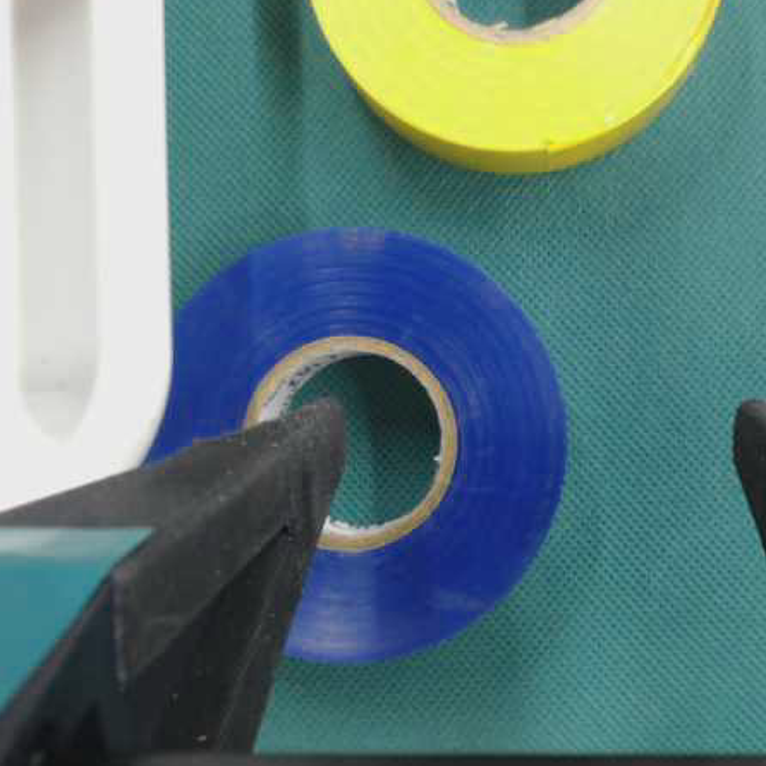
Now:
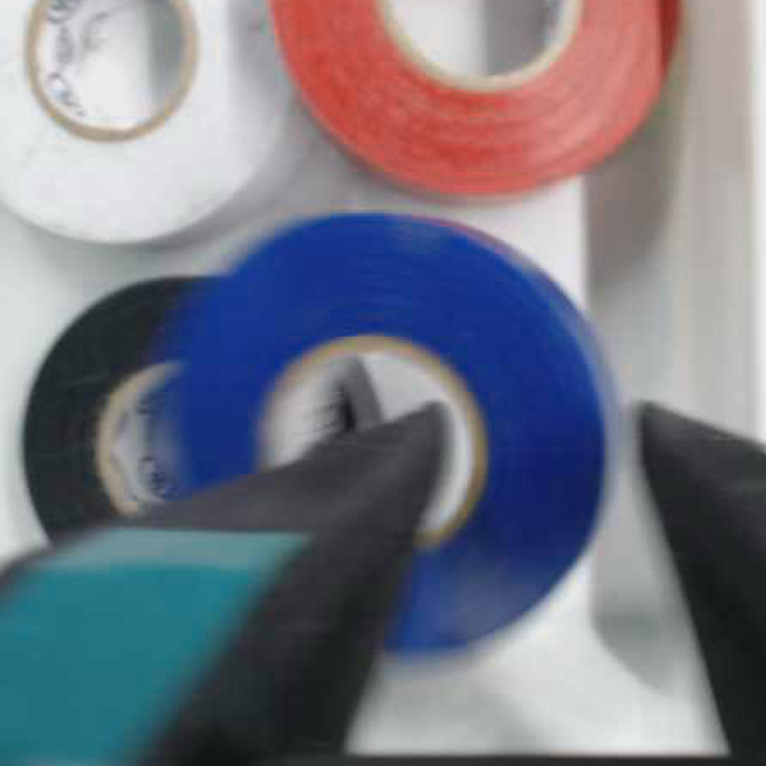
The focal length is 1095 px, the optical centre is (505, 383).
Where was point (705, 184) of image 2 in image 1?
out of view
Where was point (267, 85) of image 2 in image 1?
out of view
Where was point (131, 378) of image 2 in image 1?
out of view
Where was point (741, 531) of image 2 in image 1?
on the gripper
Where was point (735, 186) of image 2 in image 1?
out of view
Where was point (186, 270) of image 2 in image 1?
out of view
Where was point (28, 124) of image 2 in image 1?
out of view
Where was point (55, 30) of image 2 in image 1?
out of view
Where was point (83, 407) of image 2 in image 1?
out of view
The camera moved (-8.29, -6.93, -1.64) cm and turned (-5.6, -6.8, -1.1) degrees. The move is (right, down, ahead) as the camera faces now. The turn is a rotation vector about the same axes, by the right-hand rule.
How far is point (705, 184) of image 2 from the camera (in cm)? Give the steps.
Match in image 1: out of view, so can't triangulate
Depth ≈ 20.2 cm
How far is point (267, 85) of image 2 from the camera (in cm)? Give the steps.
Match in image 1: out of view, so can't triangulate
Depth ≈ 20.8 cm
